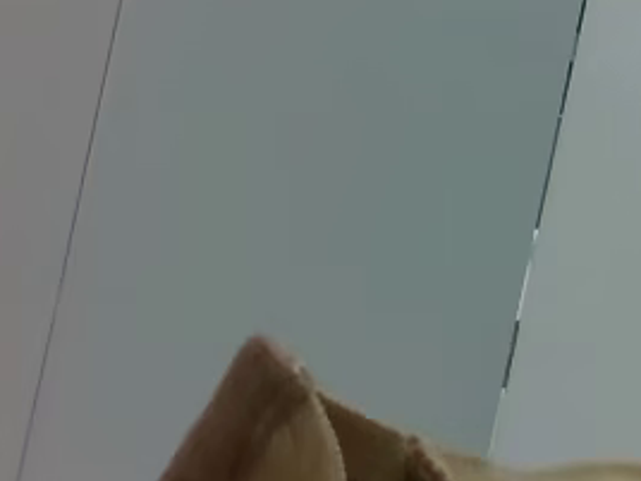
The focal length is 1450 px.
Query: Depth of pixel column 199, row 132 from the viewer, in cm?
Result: Estimated at 65.3 cm.
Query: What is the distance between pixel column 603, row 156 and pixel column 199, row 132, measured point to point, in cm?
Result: Roughly 33.6 cm in a straight line.
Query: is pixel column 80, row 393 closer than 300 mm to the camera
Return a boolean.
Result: False
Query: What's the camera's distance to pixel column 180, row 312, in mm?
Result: 666 mm from the camera.
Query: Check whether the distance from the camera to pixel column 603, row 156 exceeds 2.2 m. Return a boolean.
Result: False
